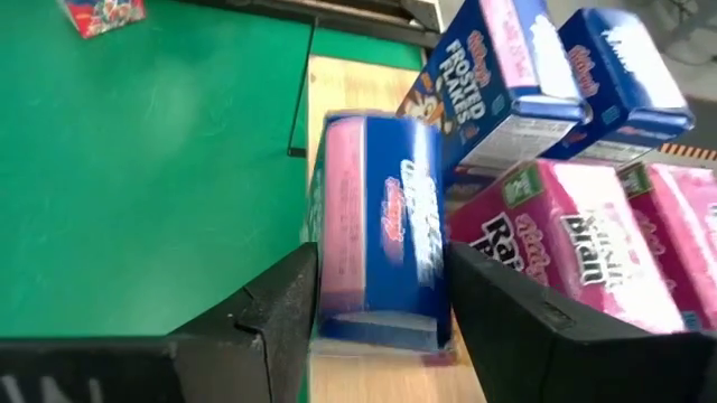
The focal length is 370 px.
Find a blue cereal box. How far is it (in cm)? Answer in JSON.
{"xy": [379, 230], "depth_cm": 10.0}
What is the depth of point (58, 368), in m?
0.035
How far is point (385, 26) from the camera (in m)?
0.527
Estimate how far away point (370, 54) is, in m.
0.515
